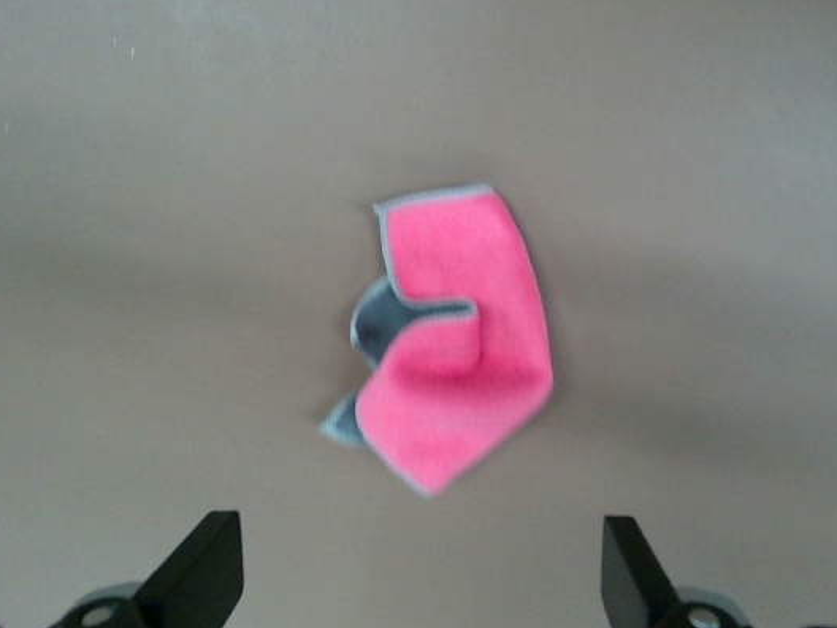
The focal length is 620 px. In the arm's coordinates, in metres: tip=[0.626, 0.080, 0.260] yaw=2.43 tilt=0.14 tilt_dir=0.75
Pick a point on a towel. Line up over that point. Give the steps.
Towel: at (449, 329)
Where the gripper would land: (454, 297)
Error right in the image: about -0.003 m
Error up in the image: about -0.018 m
Image right, in the arm's axes = (cos(yaw), sin(yaw)) = (cos(2.43), sin(2.43)) = (-0.757, 0.653)
Image up, in the arm's axes = (-sin(yaw), cos(yaw)) = (-0.653, -0.757)
Move = error right * image right + error up * image up = -0.003 * (-0.757, 0.653) + (-0.018) * (-0.653, -0.757) = (0.014, 0.012) m
New position = tip + move = (0.626, 0.080) + (0.014, 0.012) = (0.640, 0.092) m
Distance to move = sqrt(0.014^2 + 0.012^2) = 0.018 m
Already lined up (within 0.02 m)? 0.018 < 0.02, so yes
